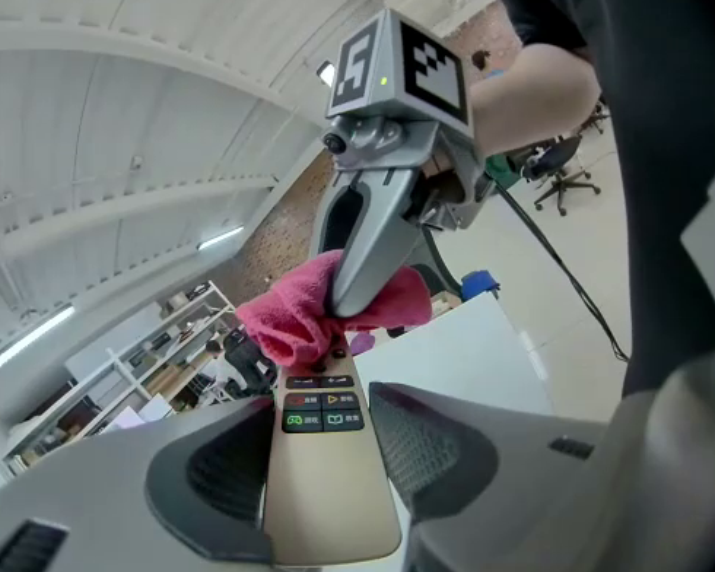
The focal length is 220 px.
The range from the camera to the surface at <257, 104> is 78 inches.
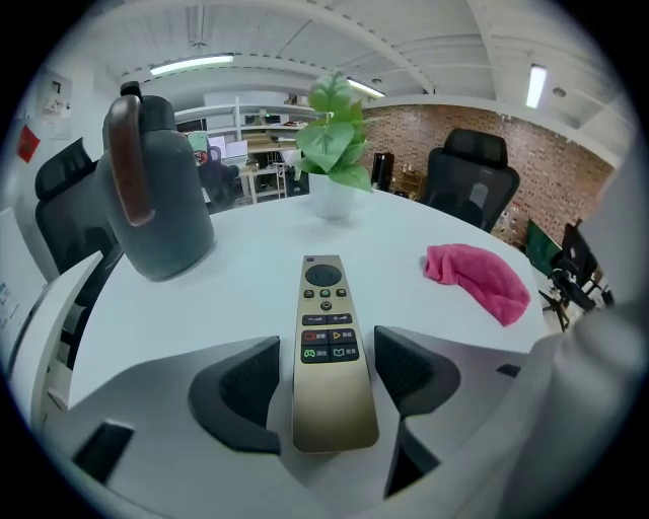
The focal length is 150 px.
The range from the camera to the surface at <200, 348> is 4 inches.
